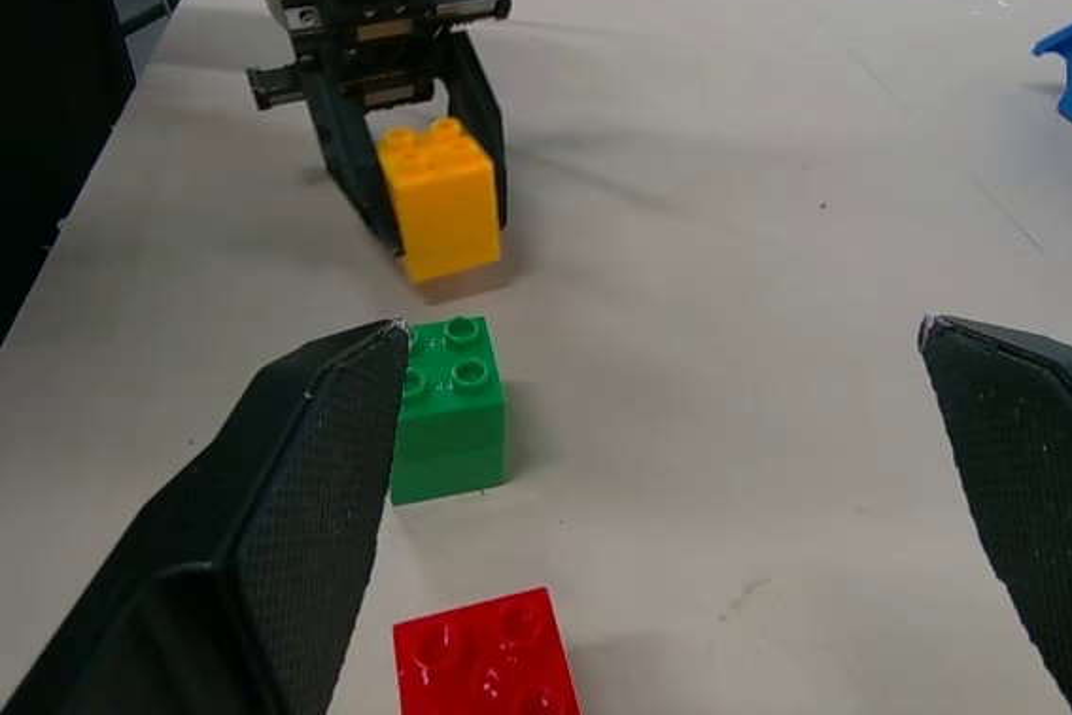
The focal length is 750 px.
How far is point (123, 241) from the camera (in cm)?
25.1
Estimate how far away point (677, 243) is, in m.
0.277
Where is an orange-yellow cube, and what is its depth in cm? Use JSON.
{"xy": [439, 171], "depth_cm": 21.7}
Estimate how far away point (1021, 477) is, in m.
0.079
